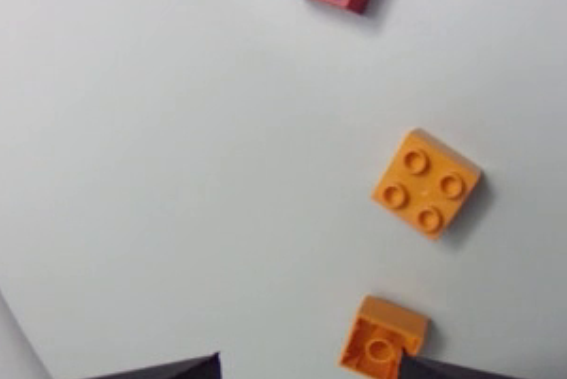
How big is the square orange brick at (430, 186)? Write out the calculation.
True size ≈ 3.1 cm
Endpoints: (392, 161), (461, 207)
Size in the image = sqrt((461 - 392)^2 + (207 - 161)^2) = 83 px
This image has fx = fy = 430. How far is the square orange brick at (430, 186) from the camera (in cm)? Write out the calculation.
Depth = focal length * true size / size in the image = 430 * 3.1 / 83 = 16.1 cm
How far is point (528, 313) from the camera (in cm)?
17.1
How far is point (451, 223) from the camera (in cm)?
17.4
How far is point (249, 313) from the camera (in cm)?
24.5
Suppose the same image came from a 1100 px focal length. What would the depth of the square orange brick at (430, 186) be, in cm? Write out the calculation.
Depth = focal length * true size / size in the image = 1100 * 3.1 / 83 = 41.1 cm
